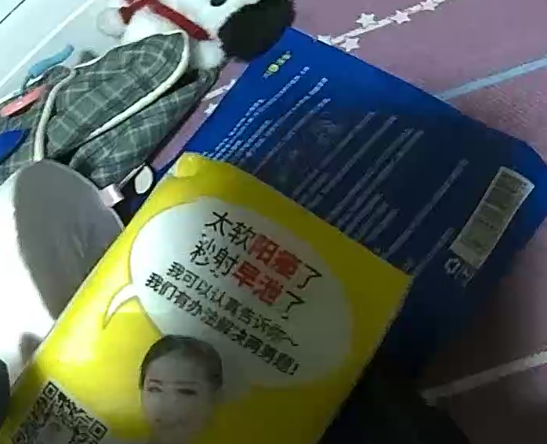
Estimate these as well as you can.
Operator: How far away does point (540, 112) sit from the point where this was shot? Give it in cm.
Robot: 13 cm
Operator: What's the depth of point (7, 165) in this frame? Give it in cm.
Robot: 15 cm
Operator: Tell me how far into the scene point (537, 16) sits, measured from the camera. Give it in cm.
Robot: 14 cm
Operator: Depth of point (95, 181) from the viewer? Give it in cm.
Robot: 17 cm
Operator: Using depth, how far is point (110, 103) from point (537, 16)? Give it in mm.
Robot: 159 mm
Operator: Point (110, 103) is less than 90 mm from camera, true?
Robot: no
